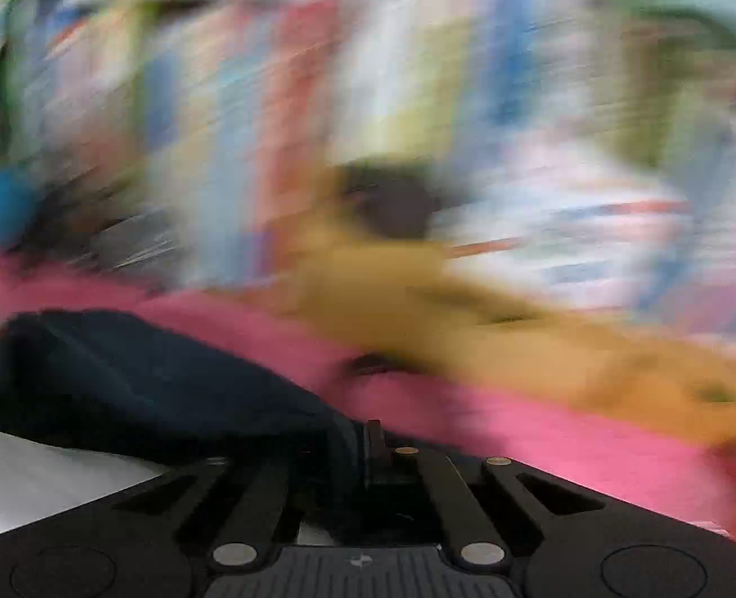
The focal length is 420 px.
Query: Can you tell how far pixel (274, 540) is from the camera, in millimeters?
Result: 59
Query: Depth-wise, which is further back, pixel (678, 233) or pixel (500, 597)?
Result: pixel (678, 233)
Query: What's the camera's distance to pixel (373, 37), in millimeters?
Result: 235
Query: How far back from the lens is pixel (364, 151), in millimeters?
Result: 249
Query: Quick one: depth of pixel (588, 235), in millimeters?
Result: 251
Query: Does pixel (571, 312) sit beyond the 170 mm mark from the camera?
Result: Yes.
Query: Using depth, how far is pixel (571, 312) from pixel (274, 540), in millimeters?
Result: 262
